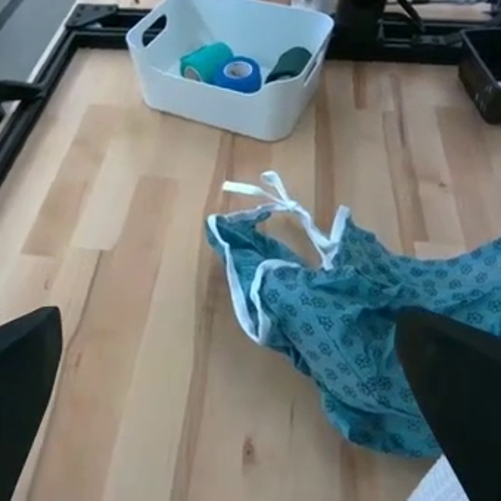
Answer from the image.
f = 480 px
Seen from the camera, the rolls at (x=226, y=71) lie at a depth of 19.6 in.
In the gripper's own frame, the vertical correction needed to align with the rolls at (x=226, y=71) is 2.0 in up.
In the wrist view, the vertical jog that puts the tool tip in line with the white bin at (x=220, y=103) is 0.8 in up.
